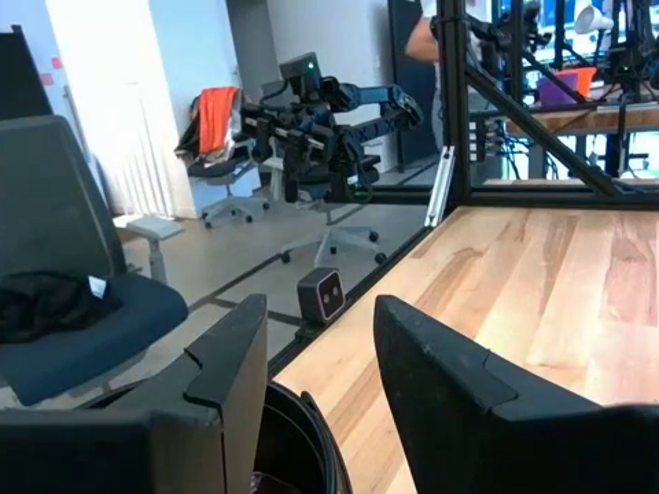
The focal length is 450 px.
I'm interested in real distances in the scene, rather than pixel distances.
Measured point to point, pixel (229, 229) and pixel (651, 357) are 3804mm apart.
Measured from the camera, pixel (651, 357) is 381mm away.
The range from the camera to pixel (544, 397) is 63mm.
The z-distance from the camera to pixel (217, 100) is 3808mm.
